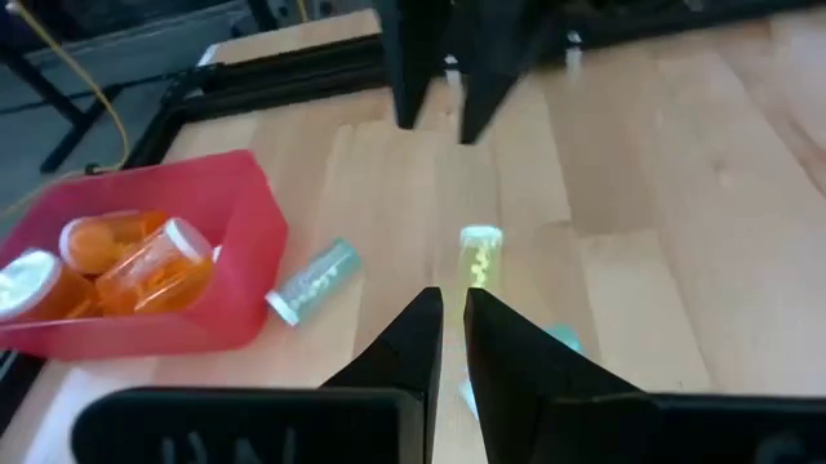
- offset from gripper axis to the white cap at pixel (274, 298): left by 10.0 cm; down by 7.0 cm
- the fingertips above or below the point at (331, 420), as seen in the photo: above
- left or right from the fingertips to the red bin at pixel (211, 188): left
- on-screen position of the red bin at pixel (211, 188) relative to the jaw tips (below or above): above
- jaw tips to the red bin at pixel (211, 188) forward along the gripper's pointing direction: 19.3 cm
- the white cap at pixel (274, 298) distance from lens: 26.1 cm
